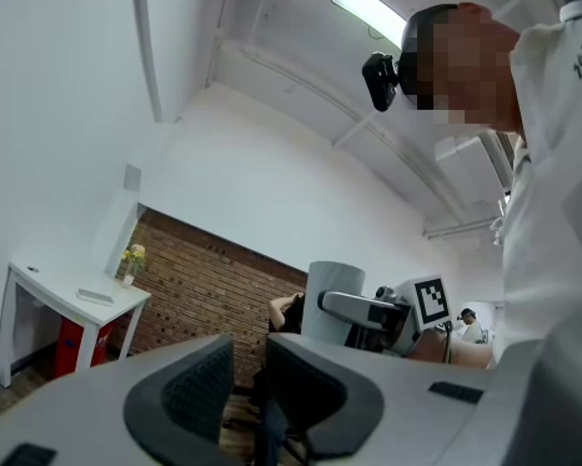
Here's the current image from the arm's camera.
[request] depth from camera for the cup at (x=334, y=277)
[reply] About 23.8 centimeters.
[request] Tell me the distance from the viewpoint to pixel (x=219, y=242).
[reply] About 165.9 centimeters.
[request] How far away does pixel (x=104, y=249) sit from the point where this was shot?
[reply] About 103.3 centimeters.
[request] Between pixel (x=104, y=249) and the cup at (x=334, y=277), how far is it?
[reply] About 170.3 centimeters.
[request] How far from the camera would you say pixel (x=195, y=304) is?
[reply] About 146.7 centimeters.
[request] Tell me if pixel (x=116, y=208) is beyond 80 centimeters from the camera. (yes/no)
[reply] Yes.
